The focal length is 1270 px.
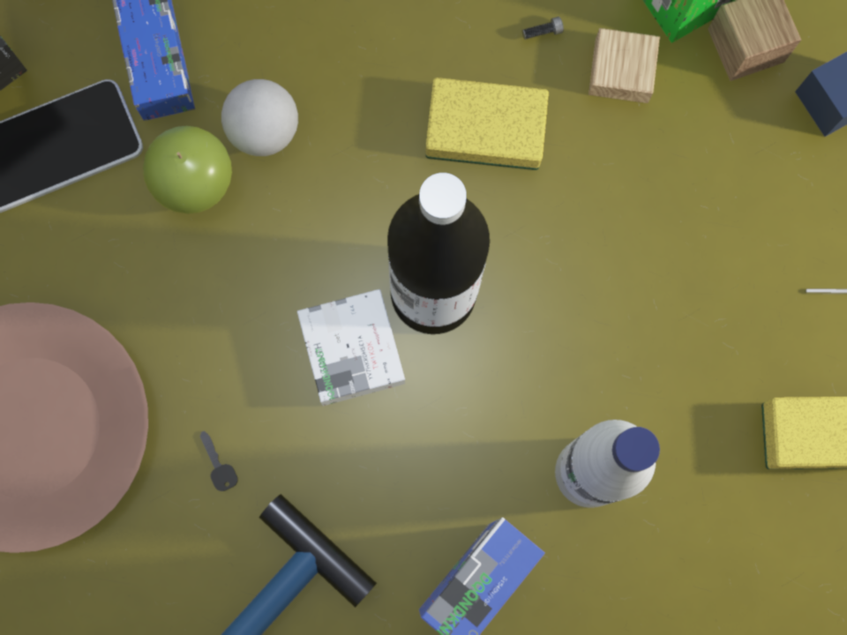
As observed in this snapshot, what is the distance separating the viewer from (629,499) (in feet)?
3.572

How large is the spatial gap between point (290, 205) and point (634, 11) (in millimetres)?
365

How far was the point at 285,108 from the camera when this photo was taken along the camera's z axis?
3.586 ft

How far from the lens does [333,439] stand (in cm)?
109.5

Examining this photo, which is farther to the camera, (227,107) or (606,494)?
(227,107)

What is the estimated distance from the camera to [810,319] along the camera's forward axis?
112.1 centimetres

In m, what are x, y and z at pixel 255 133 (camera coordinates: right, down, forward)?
(-0.144, -0.157, 1.086)

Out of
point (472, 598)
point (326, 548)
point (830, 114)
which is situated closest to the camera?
point (472, 598)

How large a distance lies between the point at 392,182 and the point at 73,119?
0.291 meters

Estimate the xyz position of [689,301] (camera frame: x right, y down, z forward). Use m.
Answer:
(0.235, -0.014, 1.122)

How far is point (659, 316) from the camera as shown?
1119mm

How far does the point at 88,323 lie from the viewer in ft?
3.575

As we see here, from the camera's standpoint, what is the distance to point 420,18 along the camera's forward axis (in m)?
1.170

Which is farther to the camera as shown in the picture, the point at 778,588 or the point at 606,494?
the point at 778,588

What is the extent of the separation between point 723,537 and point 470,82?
45.2 centimetres

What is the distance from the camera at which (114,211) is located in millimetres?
1131

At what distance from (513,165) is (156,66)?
325 millimetres
